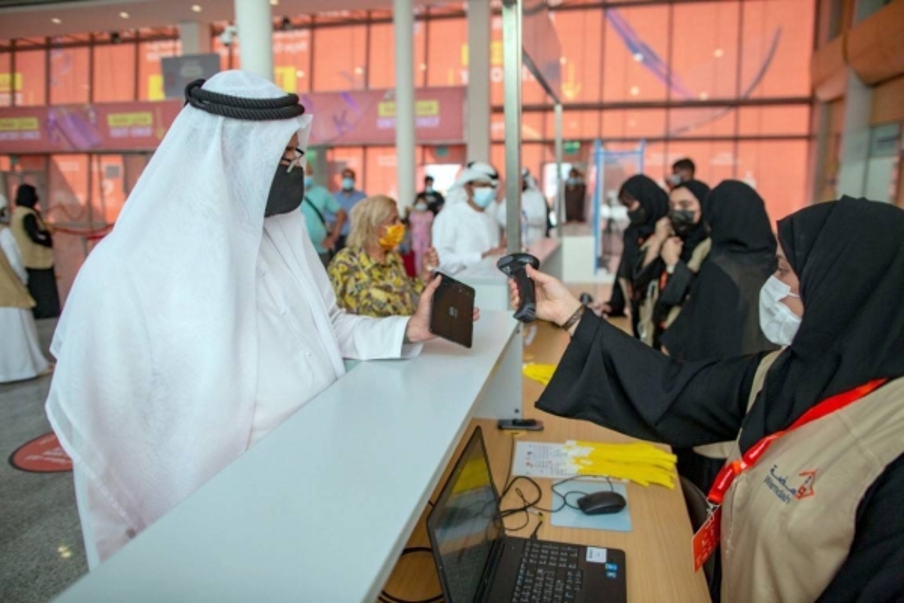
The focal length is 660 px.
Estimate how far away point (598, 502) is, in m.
1.72
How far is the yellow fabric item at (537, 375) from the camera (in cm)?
293.9
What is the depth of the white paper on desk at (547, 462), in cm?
203.1
